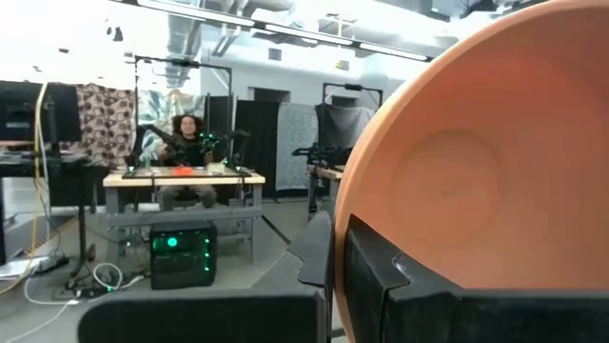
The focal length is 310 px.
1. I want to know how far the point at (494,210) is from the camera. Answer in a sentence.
The point at (494,210) has a depth from the camera of 14 cm.
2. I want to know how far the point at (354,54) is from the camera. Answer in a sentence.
The point at (354,54) has a depth from the camera of 428 cm.
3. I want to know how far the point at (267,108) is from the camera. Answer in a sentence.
The point at (267,108) has a depth from the camera of 368 cm.
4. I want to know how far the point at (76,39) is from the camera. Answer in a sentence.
The point at (76,39) has a depth from the camera of 297 cm.
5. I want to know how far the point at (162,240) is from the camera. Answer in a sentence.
The point at (162,240) has a depth from the camera of 235 cm.
